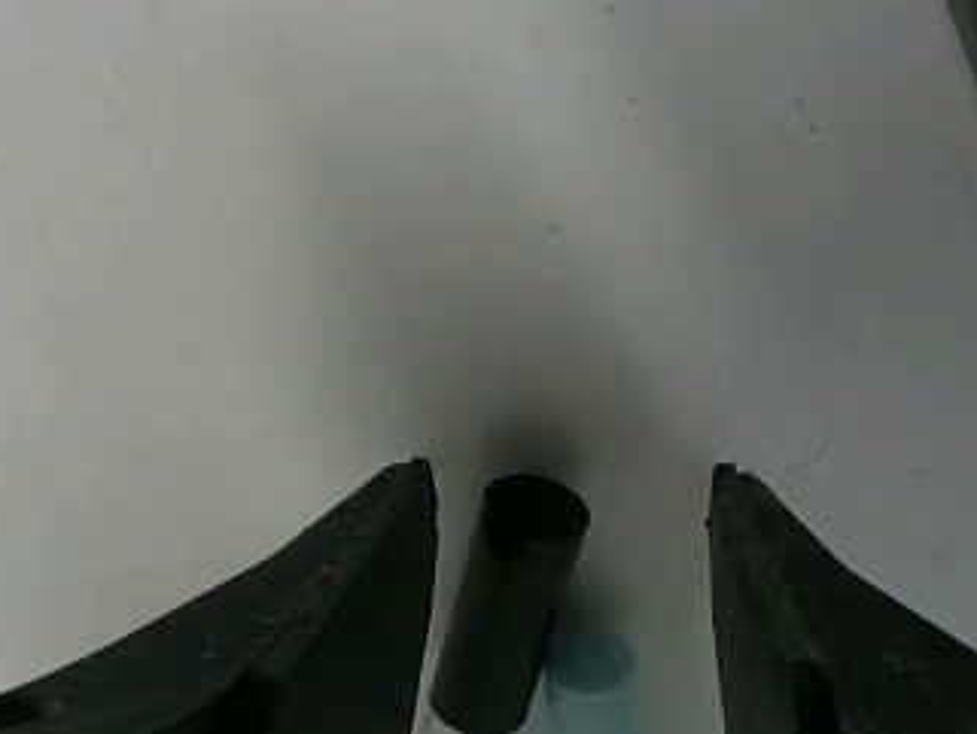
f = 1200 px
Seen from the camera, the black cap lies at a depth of 15.1 cm.
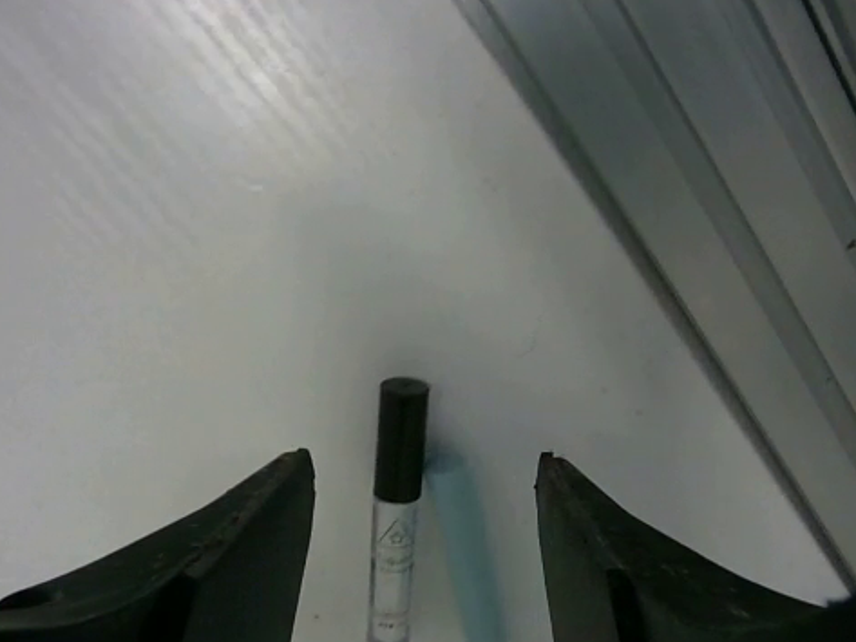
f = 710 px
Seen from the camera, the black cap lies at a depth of 19.8 cm.
